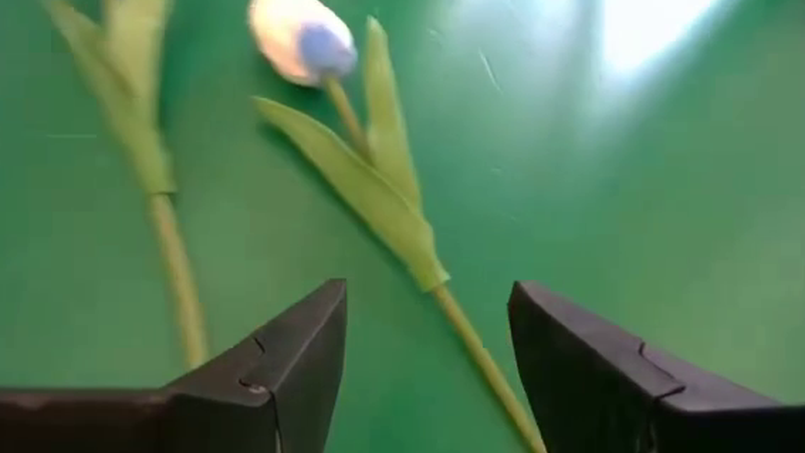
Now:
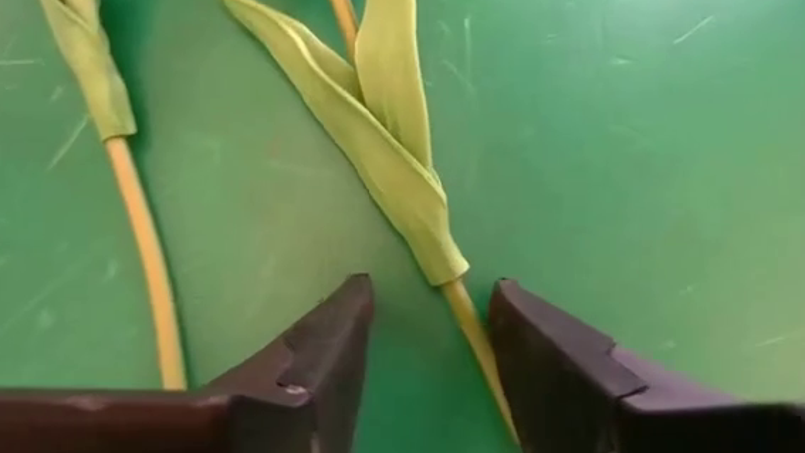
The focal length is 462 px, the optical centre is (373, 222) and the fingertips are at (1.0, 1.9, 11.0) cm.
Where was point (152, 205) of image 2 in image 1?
[185, 243]
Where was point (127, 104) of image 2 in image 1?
[172, 171]
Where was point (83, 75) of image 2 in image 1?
[137, 149]
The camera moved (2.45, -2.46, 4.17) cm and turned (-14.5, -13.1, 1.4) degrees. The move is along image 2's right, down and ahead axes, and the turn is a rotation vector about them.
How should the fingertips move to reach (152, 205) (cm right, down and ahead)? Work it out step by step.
Same point in image 1: (185, 243)
Lens distortion: small
Without the rotation = (185, 243) rotated by (14.5, 13.1, -1.4) degrees = (297, 130)
Shift in x = 297 - 152 = 145 px
Pixels from centre = 297 - 373 = -76 px
Depth = (focal length · move right - pixels from centre · move ahead) / shift = (462 · 2.45 - (-76) · 4.17) / 145 = (1131.9 - (-316.92)) / 145 = 1448.82 / 145 = 10.0 cm
Right of the camera = (x - centre x) · depth / focal length = (152 - 373) · 10.0 / 462 = -4.8 cm
Down from the camera = (y - centre y) · depth / focal length = (205 - 222) · 10.0 / 462 = -0.4 cm
Offset = (right, down, depth) - fingertips = (-4.8, -0.4, 10.0) - (1.0, 1.9, 11.0) = (-5.8, -2.3, -1.0) cm
Between the fingers? no
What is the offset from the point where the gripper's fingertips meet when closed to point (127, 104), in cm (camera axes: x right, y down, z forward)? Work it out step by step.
Same point in image 1: (172, 171)
Lens distortion: small
Without the rotation = (172, 171) rotated by (14.5, 13.1, -1.4) degrees = (278, 58)
Shift in x = 278 - 127 = 151 px
Pixels from centre = 278 - 373 = -95 px
Depth = (focal length · move right - pixels from centre · move ahead) / shift = (462 · 2.45 - (-95) · 4.17) / 151 = (1131.9 - (-396.15)) / 151 = 1528.05 / 151 = 10.1 cm
Right of the camera = (x - centre x) · depth / focal length = (127 - 373) · 10.1 / 462 = -5.4 cm
Down from the camera = (y - centre y) · depth / focal length = (104 - 222) · 10.1 / 462 = -2.6 cm
Offset = (right, down, depth) - fingertips = (-5.4, -2.6, 10.1) - (1.0, 1.9, 11.0) = (-6.4, -4.5, -0.9) cm
Between the fingers? no
